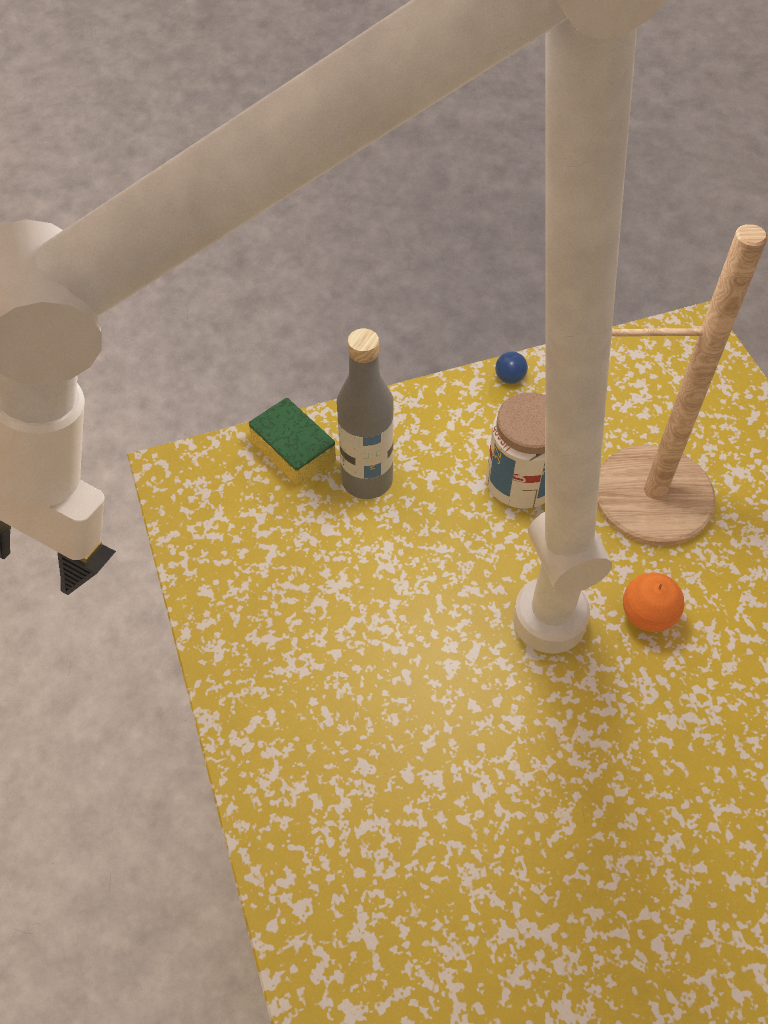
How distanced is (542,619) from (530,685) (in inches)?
2.71

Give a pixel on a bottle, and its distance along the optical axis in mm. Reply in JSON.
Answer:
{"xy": [365, 421], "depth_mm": 1065}

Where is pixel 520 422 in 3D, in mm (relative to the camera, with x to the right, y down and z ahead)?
(145, -95, 1095)

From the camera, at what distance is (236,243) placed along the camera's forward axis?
7.999 feet

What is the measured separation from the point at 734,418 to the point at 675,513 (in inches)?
6.97

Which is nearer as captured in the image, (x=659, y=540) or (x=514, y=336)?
(x=659, y=540)

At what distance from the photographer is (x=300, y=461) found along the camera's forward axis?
45.87 inches

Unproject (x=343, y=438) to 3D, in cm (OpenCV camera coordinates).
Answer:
(-4.3, -7.9, 110.6)

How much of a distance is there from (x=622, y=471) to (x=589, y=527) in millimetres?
304

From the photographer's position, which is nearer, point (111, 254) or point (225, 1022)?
point (111, 254)

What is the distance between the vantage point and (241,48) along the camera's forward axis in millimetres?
2879

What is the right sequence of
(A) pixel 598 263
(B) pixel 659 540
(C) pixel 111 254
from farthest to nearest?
(B) pixel 659 540 → (A) pixel 598 263 → (C) pixel 111 254

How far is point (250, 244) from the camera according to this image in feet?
7.99

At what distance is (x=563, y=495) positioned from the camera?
0.85m

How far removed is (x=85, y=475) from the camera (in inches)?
81.23

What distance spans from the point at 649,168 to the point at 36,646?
1.85m

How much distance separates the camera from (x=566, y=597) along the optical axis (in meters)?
1.00

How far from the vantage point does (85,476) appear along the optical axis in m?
2.06

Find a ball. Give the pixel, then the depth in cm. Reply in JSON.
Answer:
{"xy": [511, 367], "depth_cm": 124.6}
